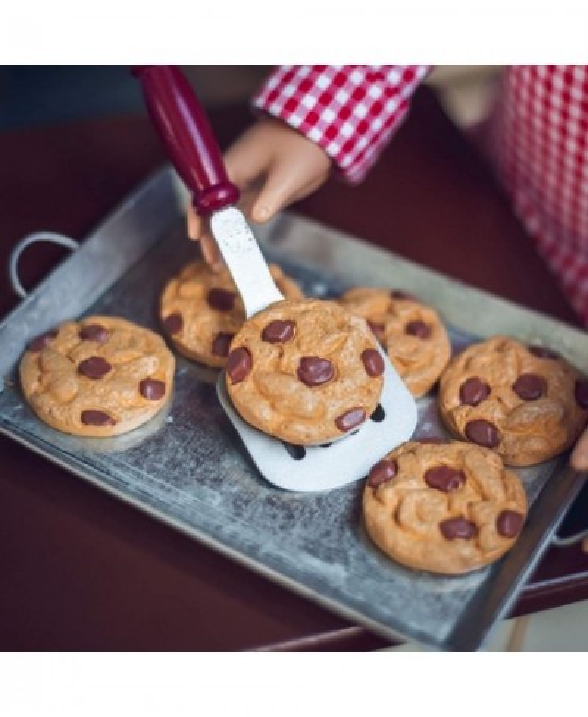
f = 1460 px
Distance of the red spatula handle at (187, 135) from the lens (cm)? -> 34.5
Depth estimate for the cookie at (443, 506), please. (Unit: cm) -> 32.3
camera to the point at (335, 284) longer than camera to the point at (282, 616)? Reply YES or NO. -> YES
depth from camera for the metal spatula
(Unit: cm) -> 34.6
I need the actual distance from the metal spatula at (260, 294) to the cookie at (443, 506), not the on-screen one. (Unit: cm) -> 6.7
Range to the point at (6, 329) (cm)? -> 35.4
